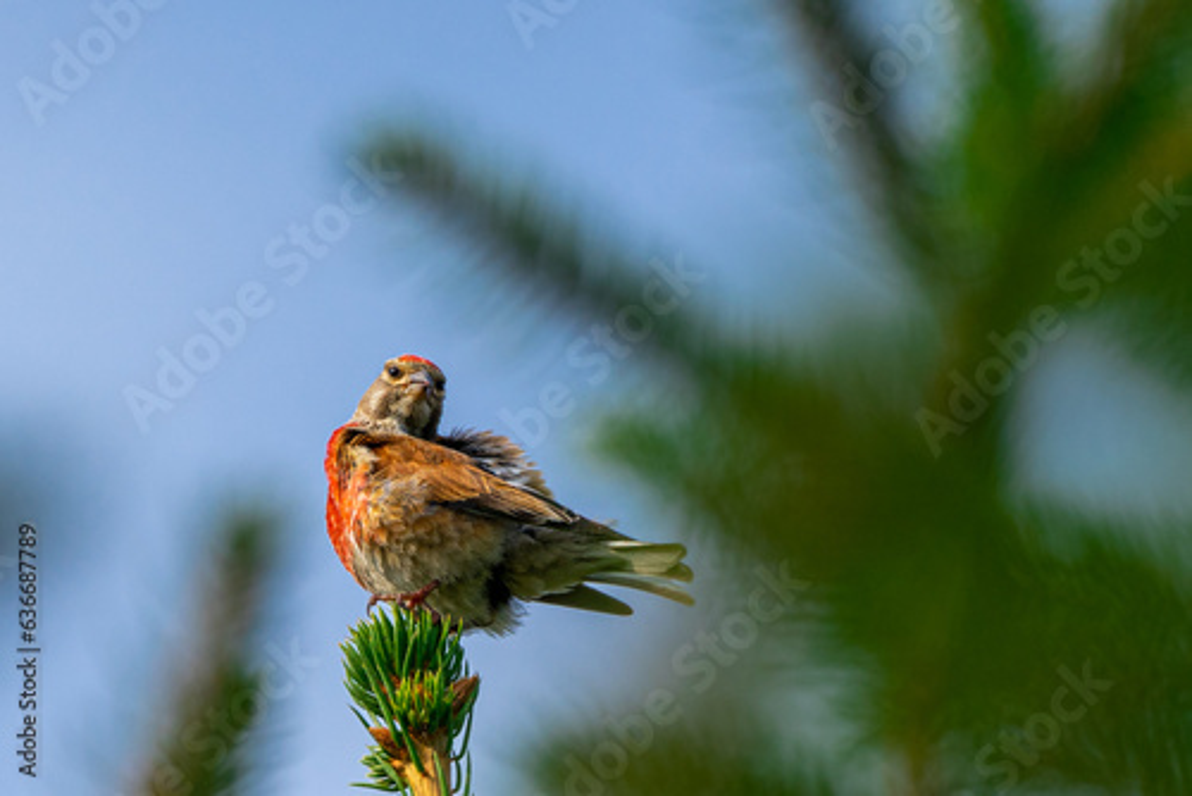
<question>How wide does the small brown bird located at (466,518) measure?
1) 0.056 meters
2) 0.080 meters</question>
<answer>1</answer>
